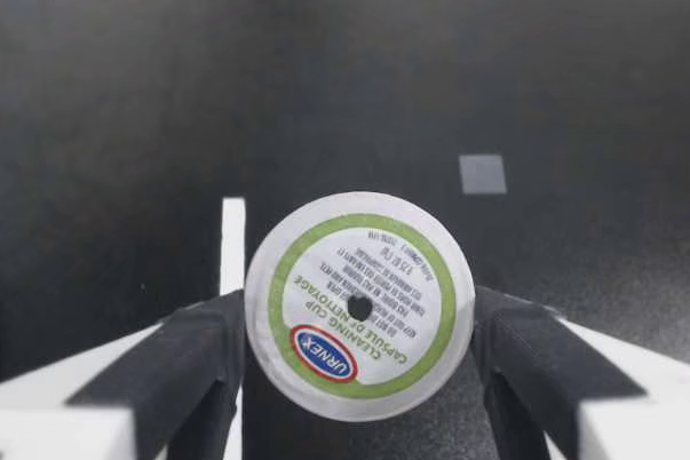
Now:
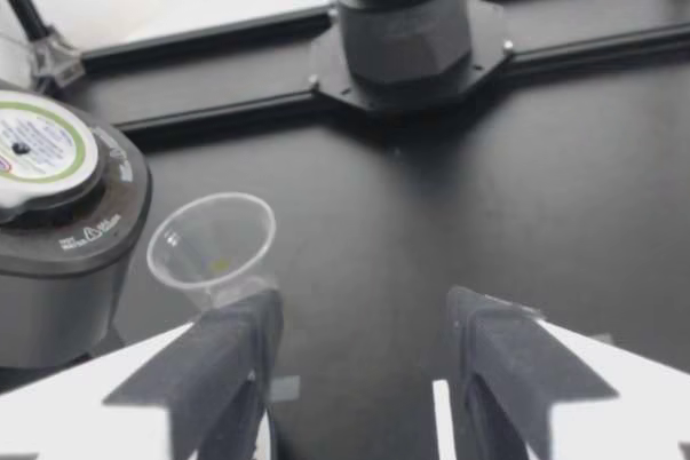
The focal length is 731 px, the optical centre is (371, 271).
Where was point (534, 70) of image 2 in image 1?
out of view
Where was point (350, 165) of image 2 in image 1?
out of view
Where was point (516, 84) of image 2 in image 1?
out of view
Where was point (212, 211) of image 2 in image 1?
out of view
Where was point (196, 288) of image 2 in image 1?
out of view
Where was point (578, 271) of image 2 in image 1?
[481, 68]
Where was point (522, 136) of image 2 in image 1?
out of view
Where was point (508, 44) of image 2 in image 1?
out of view
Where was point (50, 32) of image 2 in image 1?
out of view
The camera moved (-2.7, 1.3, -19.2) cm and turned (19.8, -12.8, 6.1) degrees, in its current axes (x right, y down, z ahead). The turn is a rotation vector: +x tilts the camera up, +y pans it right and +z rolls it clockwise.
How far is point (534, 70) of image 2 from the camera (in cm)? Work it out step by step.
Match in image 1: out of view, so can't triangulate
Depth by eye ≈ 68.5 cm
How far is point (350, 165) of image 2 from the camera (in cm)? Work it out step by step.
Match in image 1: out of view, so can't triangulate
Depth by eye ≈ 64.3 cm
